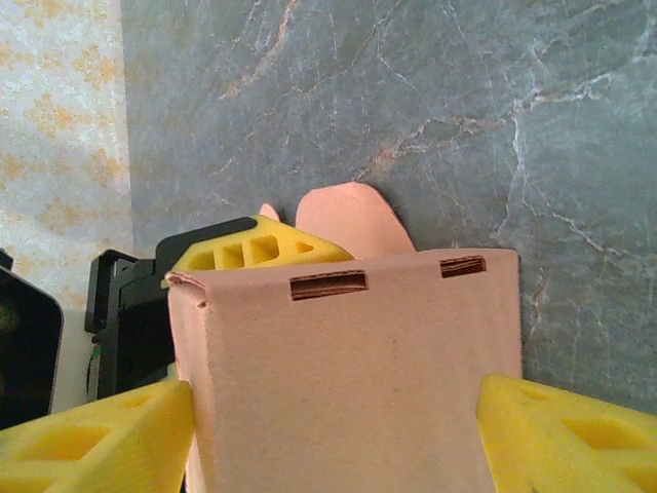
Q: In the picture from the camera on the wrist, what's the up/down difference between the paper box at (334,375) and the gripper's direction line?
A: Up by 6 mm
